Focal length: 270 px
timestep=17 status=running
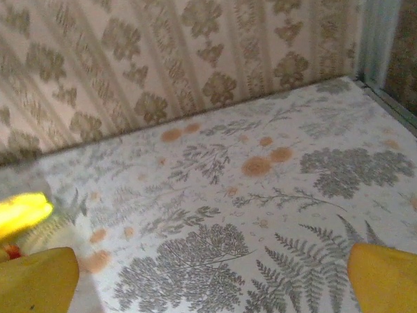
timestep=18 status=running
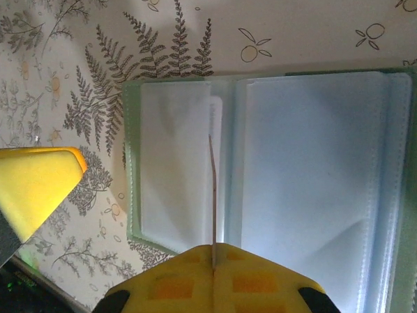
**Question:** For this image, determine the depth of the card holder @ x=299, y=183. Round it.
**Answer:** 4 inches

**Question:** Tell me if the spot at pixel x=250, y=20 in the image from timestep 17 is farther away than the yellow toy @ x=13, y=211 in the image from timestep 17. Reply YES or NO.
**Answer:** YES

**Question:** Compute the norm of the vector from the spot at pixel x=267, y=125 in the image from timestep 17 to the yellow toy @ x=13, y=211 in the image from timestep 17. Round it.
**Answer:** 16 inches

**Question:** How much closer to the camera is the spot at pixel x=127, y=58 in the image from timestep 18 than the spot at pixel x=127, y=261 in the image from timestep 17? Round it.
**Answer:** 6 inches

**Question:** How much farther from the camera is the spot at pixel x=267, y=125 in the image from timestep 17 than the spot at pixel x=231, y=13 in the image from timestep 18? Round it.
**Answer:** 12 inches

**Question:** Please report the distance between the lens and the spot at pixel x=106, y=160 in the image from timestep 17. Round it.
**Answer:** 19 inches

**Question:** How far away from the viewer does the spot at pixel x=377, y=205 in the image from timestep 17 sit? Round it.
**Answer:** 12 inches

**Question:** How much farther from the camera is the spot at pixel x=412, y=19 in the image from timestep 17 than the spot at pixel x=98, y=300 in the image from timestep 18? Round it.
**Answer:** 7 inches

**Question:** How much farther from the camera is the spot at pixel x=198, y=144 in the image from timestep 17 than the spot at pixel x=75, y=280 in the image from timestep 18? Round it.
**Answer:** 8 inches

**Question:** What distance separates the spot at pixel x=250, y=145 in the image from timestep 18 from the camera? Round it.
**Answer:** 5 inches

